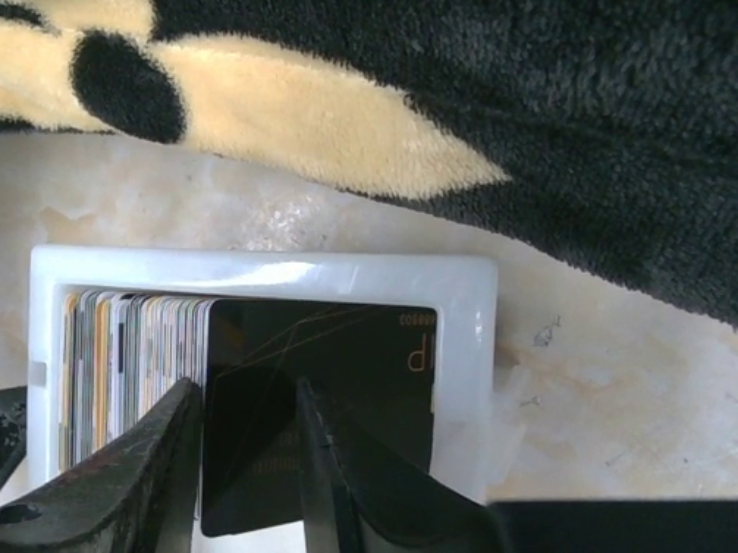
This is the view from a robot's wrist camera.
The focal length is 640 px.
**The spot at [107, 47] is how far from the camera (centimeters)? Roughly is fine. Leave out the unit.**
14

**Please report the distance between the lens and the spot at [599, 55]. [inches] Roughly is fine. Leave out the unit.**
3

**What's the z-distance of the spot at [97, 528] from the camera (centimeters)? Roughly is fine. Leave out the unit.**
6

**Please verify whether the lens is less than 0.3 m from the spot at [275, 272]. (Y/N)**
Y

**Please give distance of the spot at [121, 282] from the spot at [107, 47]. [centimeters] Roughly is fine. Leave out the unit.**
6

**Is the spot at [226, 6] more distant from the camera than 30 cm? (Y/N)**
N

